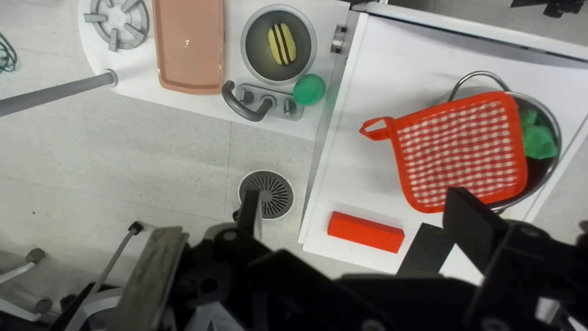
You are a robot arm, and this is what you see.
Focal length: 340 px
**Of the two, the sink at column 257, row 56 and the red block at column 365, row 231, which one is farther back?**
The sink.

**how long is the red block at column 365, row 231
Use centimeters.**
~9.4cm.

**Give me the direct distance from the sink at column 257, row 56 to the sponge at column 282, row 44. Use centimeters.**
~6.4cm.

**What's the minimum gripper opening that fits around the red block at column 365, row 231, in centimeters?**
~3.2cm.

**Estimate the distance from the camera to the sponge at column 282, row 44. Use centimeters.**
~71.6cm.

